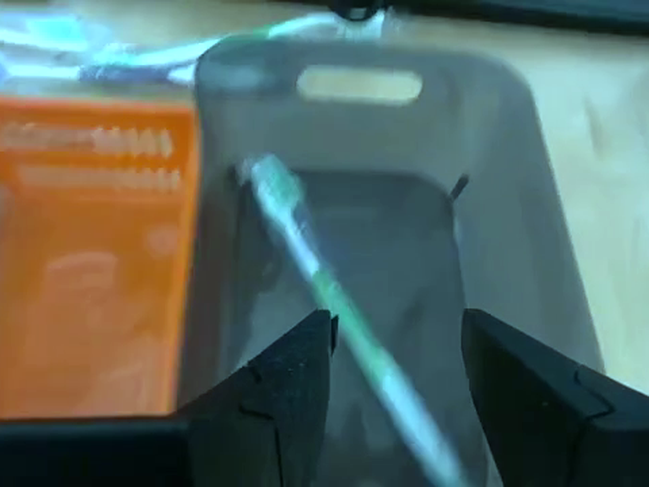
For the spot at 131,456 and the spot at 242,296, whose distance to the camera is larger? spot at 242,296
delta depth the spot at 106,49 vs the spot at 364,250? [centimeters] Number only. 5.1
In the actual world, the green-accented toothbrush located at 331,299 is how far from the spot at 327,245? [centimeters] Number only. 3.2
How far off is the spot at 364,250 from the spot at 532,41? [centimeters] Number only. 21.9
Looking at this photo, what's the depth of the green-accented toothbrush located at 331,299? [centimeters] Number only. 20.8
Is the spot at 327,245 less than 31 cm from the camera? Yep.
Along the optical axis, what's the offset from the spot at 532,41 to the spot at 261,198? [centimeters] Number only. -8.8
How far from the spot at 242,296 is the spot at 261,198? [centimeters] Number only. 5.0
